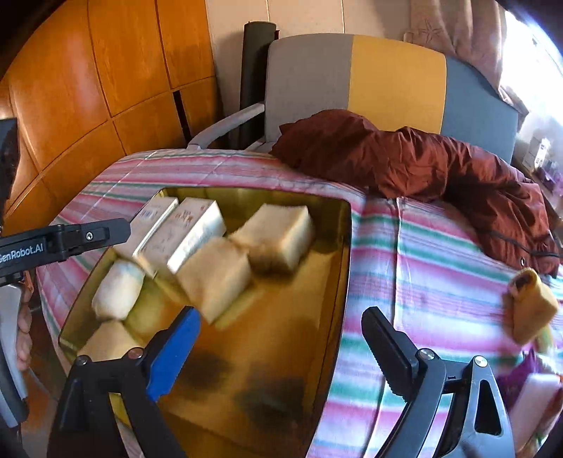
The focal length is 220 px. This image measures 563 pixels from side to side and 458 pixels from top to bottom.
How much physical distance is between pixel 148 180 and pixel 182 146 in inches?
30.53

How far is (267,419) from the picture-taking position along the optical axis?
0.140 m

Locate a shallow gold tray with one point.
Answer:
(347, 246)

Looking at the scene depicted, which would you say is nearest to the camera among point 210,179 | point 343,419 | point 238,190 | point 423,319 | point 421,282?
point 343,419

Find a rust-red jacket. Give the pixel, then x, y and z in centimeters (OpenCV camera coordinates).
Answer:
(439,169), at (24.4, -11.9, 25.1)

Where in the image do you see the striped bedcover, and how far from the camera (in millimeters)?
(422, 267), 225 millimeters

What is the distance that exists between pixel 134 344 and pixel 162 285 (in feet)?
0.278

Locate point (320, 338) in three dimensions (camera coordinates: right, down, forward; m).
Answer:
(0.036, 0.084, 0.186)

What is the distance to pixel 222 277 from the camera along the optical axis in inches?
7.53

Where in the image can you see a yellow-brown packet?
(530, 308)

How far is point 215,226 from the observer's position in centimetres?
25.7

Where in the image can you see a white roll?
(117, 294)

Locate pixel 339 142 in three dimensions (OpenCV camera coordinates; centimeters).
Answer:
(8.7, -15.5, 28.8)

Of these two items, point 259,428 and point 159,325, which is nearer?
point 259,428

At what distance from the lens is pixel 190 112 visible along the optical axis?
98.0cm

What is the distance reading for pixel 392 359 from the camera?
7.4 cm

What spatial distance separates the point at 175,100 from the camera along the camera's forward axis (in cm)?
86.3

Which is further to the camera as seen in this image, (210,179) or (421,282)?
(210,179)

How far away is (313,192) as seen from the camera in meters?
0.326

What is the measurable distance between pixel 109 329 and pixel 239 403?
157mm

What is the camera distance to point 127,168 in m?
0.526

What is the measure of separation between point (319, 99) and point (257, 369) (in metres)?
0.912
